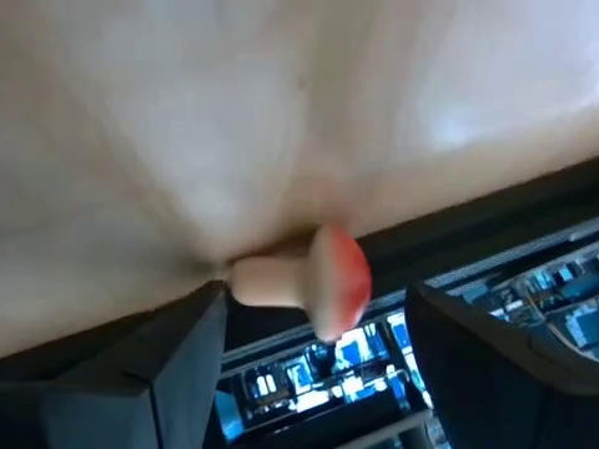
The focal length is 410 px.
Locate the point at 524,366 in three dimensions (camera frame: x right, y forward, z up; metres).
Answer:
(0.035, 0.065, -0.022)

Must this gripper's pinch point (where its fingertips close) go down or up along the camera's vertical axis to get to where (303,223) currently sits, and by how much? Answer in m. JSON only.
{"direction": "up", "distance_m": 0.019}

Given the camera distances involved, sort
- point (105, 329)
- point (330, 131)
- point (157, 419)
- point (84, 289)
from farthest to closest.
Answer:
point (105, 329)
point (84, 289)
point (330, 131)
point (157, 419)

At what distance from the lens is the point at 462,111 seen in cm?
8.7

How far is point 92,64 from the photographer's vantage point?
0.046 metres

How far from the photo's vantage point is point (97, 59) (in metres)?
0.046

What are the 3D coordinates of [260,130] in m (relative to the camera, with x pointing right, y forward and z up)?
(-0.007, 0.071, 0.016)

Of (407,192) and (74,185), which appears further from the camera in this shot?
(407,192)

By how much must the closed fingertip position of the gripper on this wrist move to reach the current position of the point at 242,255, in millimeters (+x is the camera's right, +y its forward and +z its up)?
(-20, 4, 10)

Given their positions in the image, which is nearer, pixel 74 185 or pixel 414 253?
pixel 74 185

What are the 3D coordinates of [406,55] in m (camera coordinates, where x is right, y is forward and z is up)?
(0.017, 0.066, 0.027)

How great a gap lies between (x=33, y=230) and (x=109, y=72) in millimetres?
41

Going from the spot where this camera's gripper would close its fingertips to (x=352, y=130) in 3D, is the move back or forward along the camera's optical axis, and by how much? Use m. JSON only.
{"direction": "back", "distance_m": 0.028}

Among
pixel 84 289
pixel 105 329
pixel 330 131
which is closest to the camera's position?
pixel 330 131

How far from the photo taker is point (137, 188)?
2.87 inches

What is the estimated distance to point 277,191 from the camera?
91 millimetres

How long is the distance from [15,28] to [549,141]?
0.420ft

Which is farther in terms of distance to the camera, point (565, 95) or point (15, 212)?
point (565, 95)

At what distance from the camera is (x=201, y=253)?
10.4 cm

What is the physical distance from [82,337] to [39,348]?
0.014m

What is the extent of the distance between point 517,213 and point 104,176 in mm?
136

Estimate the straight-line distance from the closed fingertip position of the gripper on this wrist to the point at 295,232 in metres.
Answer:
0.018

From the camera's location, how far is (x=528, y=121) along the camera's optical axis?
0.340 feet

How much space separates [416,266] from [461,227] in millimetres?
20

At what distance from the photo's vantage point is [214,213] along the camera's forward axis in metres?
0.090

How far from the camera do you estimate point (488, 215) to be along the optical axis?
0.141 m

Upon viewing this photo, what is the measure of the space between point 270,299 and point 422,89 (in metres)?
0.064
